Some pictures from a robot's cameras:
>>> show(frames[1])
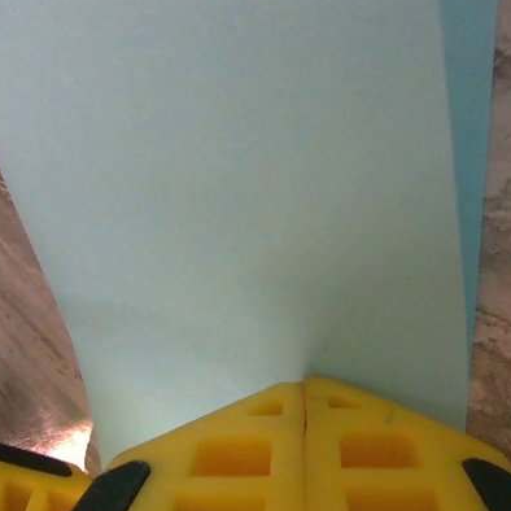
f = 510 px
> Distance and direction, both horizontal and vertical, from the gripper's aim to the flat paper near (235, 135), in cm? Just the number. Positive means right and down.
[-1.3, -4.6]
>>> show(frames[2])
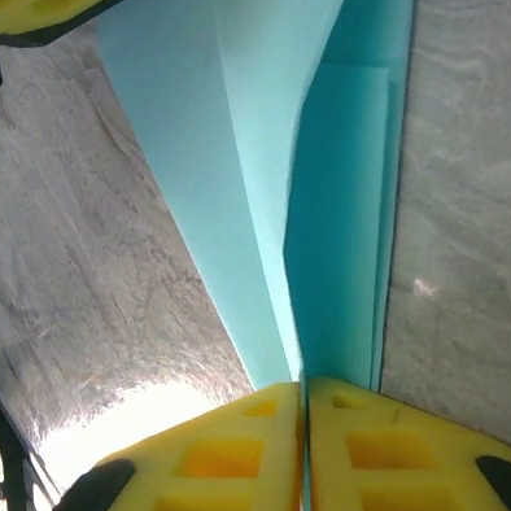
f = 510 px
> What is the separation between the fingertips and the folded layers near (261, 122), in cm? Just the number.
5.3
